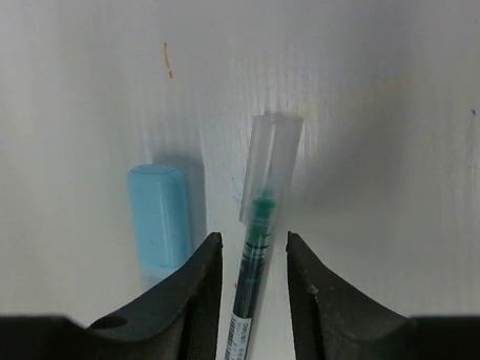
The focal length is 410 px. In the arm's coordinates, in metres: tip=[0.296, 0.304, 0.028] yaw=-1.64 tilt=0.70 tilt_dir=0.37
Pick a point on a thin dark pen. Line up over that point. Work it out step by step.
Thin dark pen: pixel (245, 322)
Where the gripper would land: (260, 235)
Gap right in the image ≈ -0.007 m
Gap up in the image ≈ -0.040 m
Image right, in the arm's axes = (cos(yaw), sin(yaw)) = (cos(-1.64), sin(-1.64)) = (-0.069, -0.998)
Image up, in the arm's axes = (-sin(yaw), cos(yaw)) = (0.998, -0.069)
Move = gap right · image right + gap up · image up = -0.007 · (-0.069, -0.998) + (-0.040) · (0.998, -0.069) = (-0.039, 0.010) m
New position = tip + move = (0.296, 0.304) + (-0.039, 0.010) = (0.257, 0.314) m
Distance to move = √((-0.039)² + 0.010²) = 0.040 m
Lined up before the move (within 0.02 m)? 0.040 ≥ 0.02, so no
